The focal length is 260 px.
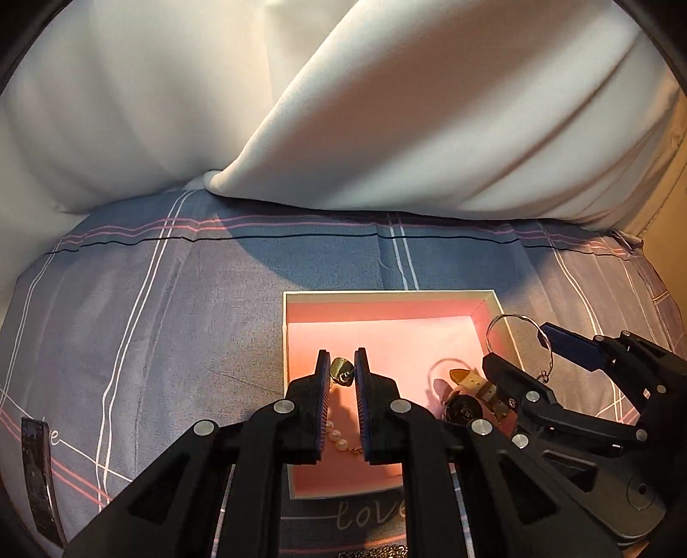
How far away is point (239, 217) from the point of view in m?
0.316

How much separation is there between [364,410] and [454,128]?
0.633 feet

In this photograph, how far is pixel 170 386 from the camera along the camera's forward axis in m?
0.187

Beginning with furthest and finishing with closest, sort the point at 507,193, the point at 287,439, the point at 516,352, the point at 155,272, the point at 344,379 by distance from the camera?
the point at 155,272 → the point at 507,193 → the point at 516,352 → the point at 344,379 → the point at 287,439

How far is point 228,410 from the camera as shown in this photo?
0.184 meters

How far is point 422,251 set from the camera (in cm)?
31.1

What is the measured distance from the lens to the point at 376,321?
9.84 inches

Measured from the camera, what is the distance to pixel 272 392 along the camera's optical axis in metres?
0.199

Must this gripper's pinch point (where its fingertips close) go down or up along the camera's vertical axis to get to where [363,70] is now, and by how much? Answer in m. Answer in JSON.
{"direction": "up", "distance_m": 0.137}

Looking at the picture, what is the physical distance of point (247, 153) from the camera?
16.1 centimetres

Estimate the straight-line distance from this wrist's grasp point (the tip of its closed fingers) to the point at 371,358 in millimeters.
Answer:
105

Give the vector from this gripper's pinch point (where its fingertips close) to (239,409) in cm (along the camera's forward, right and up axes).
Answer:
(5.5, -8.3, -6.3)

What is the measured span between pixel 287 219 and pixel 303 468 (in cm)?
27.3

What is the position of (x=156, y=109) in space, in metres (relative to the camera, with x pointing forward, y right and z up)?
(0.176, -0.197, 0.190)

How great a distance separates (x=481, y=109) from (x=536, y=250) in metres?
0.308

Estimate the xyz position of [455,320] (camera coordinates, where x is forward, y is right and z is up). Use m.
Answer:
(0.261, 0.120, -0.034)

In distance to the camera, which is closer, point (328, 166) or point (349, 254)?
point (328, 166)

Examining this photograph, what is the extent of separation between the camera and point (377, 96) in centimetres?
11.5

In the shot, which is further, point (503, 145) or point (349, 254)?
point (349, 254)

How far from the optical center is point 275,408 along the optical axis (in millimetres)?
75

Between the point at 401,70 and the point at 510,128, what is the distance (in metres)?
0.114

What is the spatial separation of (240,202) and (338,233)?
145 mm

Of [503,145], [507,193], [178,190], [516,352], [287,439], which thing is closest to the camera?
[287,439]

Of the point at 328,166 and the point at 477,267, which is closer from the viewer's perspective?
the point at 328,166

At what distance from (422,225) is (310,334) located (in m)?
0.210

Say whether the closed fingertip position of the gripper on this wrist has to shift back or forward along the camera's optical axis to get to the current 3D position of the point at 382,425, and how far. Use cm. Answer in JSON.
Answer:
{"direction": "back", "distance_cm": 5.7}

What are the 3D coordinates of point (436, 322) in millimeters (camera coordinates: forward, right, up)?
(257, 96, -35)
